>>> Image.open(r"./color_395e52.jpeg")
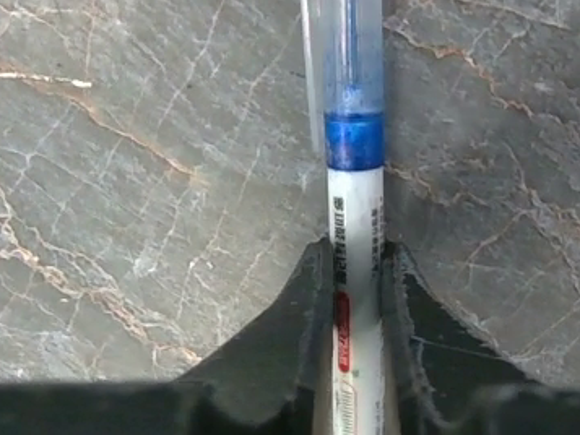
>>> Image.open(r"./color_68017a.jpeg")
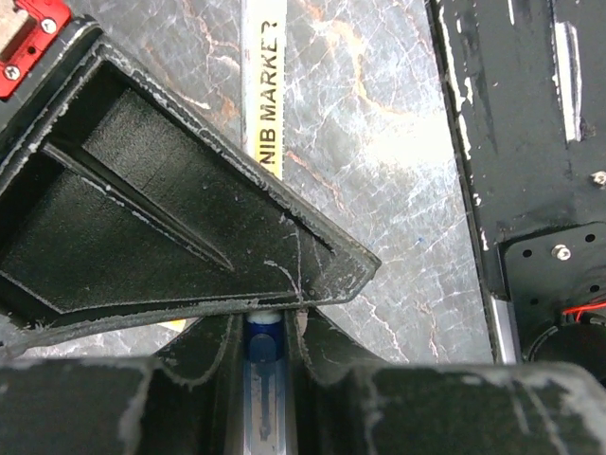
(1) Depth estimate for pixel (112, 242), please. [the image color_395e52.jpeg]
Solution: Measured from the camera, pixel (112, 242) is 6.3 in away.
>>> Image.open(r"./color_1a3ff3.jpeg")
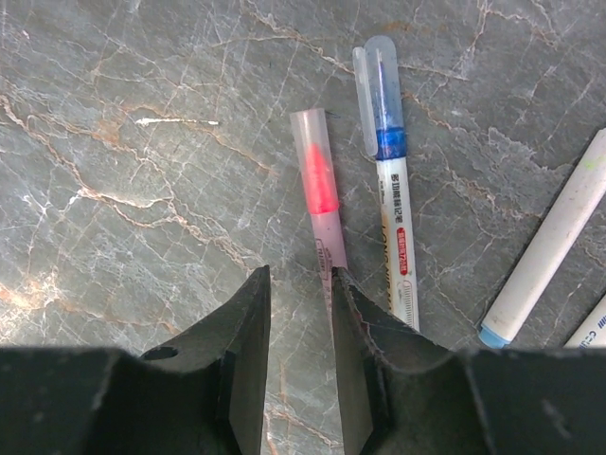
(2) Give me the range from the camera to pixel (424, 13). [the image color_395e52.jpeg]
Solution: The z-distance from the camera to pixel (424, 13) is 5.2 in.
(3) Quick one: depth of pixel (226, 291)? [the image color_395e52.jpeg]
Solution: Pixel (226, 291) sits 6.3 in from the camera.
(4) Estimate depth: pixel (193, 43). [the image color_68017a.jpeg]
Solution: Pixel (193, 43) has a depth from the camera of 10.2 in.
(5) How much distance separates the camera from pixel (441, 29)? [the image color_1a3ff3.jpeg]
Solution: In camera coordinates, pixel (441, 29) has a depth of 5.8 in.
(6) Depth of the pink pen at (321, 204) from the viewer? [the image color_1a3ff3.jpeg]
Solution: By my estimate, the pink pen at (321, 204) is 6.1 in from the camera.
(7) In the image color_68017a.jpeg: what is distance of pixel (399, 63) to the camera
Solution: Pixel (399, 63) lies at roughly 10.3 in from the camera.
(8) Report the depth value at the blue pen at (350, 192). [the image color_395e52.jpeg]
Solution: The distance between the lens and the blue pen at (350, 192) is 5.4 in.
